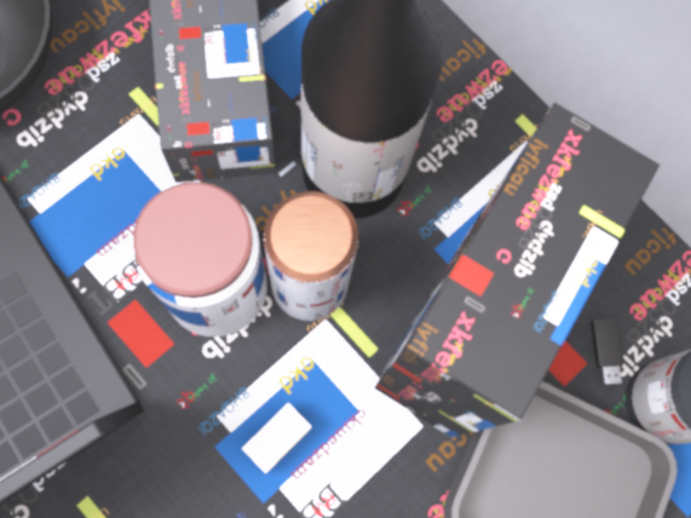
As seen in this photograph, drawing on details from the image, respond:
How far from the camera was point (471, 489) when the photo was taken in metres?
0.585

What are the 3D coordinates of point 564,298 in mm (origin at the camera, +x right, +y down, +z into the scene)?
(106, 19, 416)

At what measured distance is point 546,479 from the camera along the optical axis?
58.9 centimetres

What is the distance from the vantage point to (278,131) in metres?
0.643

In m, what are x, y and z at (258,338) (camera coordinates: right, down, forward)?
(-0.060, 0.055, 0.606)

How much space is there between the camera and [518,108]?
65.6 cm

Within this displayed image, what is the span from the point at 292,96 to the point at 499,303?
0.299m

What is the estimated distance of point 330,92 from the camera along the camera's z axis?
444 millimetres

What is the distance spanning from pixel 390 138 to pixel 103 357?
251 mm

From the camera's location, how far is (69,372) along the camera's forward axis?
0.582 metres

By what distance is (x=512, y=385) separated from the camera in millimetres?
405

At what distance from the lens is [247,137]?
56.7 cm

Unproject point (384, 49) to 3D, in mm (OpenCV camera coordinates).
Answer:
(19, -101, 413)

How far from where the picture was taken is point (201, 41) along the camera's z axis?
0.582m
